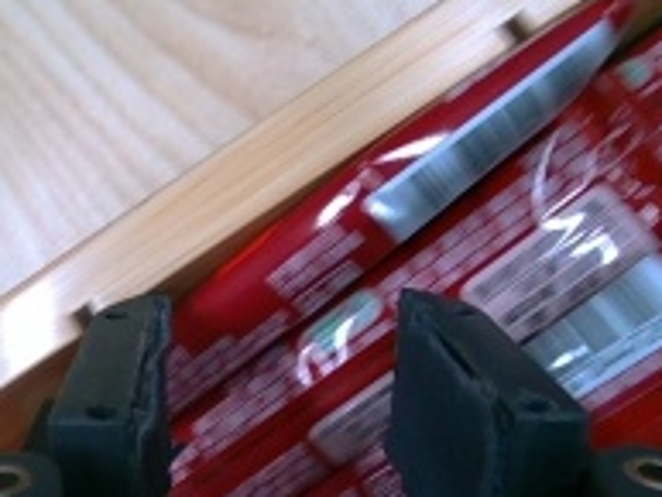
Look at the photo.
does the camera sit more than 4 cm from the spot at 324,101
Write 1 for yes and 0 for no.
1
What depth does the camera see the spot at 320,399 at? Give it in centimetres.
about 10.9 cm
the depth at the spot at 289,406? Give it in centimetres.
about 11.0 cm
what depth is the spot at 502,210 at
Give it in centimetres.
about 10.6 cm
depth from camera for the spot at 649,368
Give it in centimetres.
about 9.3 cm
